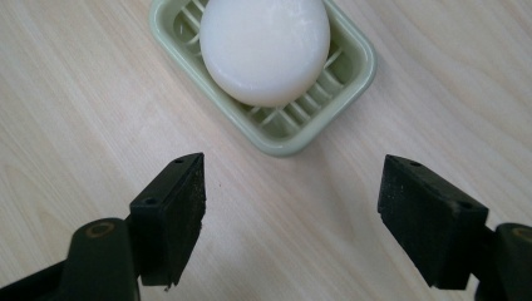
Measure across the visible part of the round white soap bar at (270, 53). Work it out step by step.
Physical size ≈ 5.9 cm
Edge pixels: (202, 53), (326, 53)
Apparent size = 326 - 202 = 124 px
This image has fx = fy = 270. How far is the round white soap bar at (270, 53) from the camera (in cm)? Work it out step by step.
Distance from the camera = focal length · physical size / apparent size = 270 · 5.9 / 124 = 12.8 cm
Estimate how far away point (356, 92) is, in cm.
14.2
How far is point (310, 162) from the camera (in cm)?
18.0
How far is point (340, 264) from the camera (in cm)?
18.0
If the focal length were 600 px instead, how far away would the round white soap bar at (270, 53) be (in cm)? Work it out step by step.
Distance from the camera = focal length · physical size / apparent size = 600 · 5.9 / 124 = 28.5 cm
